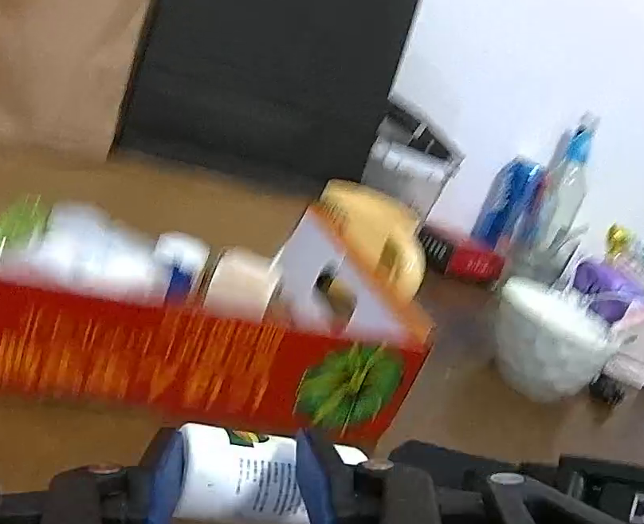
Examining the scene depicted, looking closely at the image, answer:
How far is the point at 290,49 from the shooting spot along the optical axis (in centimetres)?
56.3

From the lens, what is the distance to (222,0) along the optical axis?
53.1 centimetres

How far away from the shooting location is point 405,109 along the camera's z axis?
71.4 cm

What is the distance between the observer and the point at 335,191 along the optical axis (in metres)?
0.55

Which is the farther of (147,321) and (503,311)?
(503,311)

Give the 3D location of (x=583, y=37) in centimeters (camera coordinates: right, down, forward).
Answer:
(38.3, -32.2, 75.9)

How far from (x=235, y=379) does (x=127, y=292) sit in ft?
0.23

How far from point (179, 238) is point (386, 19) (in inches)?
12.21

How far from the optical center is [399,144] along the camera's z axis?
0.64 metres

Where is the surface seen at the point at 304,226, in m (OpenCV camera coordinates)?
(-0.014, -0.029, 0.490)

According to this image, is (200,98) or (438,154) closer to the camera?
(200,98)

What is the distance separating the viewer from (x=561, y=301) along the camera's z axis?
21.16 inches

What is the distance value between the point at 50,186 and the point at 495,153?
591mm

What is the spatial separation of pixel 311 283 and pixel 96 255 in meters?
0.17

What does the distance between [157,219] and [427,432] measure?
26.2cm

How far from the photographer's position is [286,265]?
1.598 ft

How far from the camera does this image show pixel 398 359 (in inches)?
12.04

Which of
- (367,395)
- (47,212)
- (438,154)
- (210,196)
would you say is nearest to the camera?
(367,395)

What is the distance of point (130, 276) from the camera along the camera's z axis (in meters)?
0.32

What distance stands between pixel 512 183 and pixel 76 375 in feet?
2.17

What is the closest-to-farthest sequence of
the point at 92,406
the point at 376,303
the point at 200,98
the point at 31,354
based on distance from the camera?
the point at 31,354 → the point at 92,406 → the point at 376,303 → the point at 200,98

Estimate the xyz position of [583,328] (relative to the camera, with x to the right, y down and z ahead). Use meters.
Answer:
(0.241, 0.057, 0.507)

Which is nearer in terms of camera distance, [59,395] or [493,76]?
[59,395]
